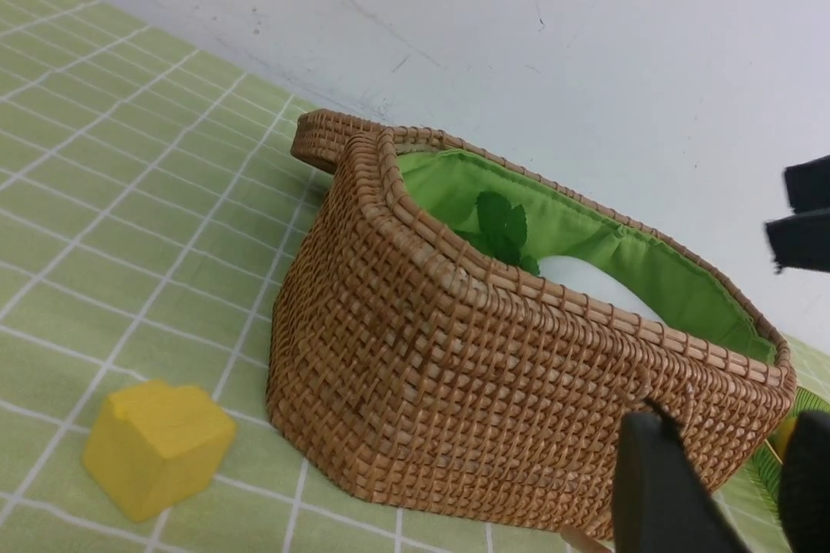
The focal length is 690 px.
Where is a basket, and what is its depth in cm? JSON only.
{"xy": [462, 369], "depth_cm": 28.3}
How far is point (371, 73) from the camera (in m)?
0.686
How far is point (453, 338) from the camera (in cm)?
27.4
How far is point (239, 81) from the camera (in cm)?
64.3
